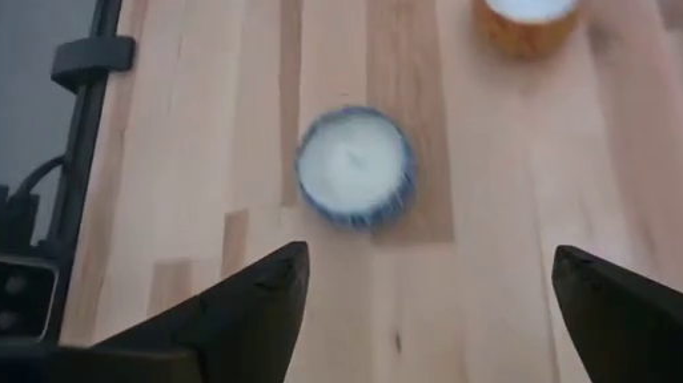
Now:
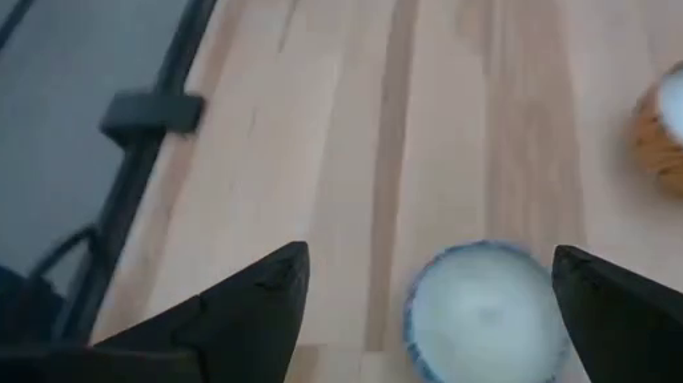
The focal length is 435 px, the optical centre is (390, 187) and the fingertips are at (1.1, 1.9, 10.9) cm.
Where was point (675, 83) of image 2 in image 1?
out of view
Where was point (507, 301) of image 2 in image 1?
[371, 148]
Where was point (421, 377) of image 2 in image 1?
[322, 217]
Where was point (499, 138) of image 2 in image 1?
[375, 32]
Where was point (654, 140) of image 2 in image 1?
[484, 13]
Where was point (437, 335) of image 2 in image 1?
[321, 177]
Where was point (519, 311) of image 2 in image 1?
[380, 156]
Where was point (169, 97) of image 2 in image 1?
[104, 43]
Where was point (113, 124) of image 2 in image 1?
[61, 72]
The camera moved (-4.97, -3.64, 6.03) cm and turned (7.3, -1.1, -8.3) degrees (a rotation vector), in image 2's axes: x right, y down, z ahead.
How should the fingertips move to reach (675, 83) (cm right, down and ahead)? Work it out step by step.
In image 1: out of view, so can't triangulate
Estimated depth ≈ 19.6 cm
Right of the camera ≈ 13.0 cm
Down from the camera ≈ -4.8 cm
Offset = (right, down, depth) - fingertips = (13.0, -4.8, 19.6) - (1.1, 1.9, 10.9) = (11.9, -6.7, 8.7) cm
Would closing now pinch that exact spot? no
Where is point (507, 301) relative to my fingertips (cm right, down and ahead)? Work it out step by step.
In image 1: (371, 148)
Lens distortion: small
Without the rotation = (371, 148) rotated by (-7.3, 1.1, 8.3) degrees = (381, 202)
Shift in x = 381 - 507 = -126 px
Pixels from centre = 381 - 390 = -9 px
Depth = (focal length * move right - pixels from centre * move ahead) / shift = (435 * (-4.97) - (-9) * 6.03) / (-126) = (-2161.95 - (-54.27)) / (-126) = -2107.68 / (-126) = 16.7 cm
Right of the camera = (x - centre x) * depth / focal length = (507 - 390) * 16.7 / 435 = 4.5 cm
Down from the camera = (y - centre y) * depth / focal length = (301 - 187) * 16.7 / 435 = 4.4 cm
Offset = (right, down, depth) - fingertips = (4.5, 4.4, 16.7) - (1.1, 1.9, 10.9) = (3.4, 2.5, 5.8) cm
Would closing now pinch that exact spot? no
